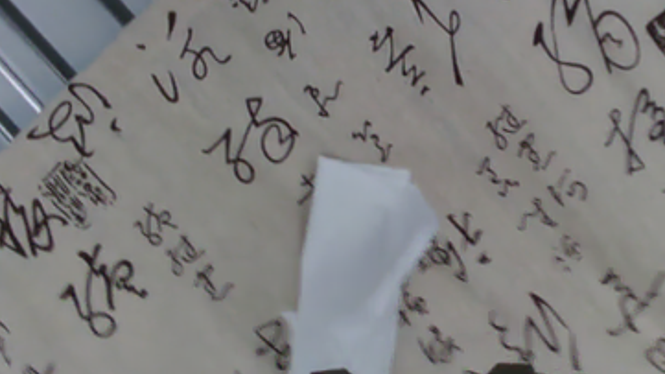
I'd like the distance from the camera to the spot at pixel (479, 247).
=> 39.5 cm
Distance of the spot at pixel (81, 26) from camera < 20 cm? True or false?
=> false
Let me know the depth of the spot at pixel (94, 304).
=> 42.2 cm
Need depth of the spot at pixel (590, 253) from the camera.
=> 39.0 cm
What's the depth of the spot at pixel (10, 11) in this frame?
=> 40.8 cm
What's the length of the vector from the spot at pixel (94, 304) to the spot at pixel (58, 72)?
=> 11.2 cm
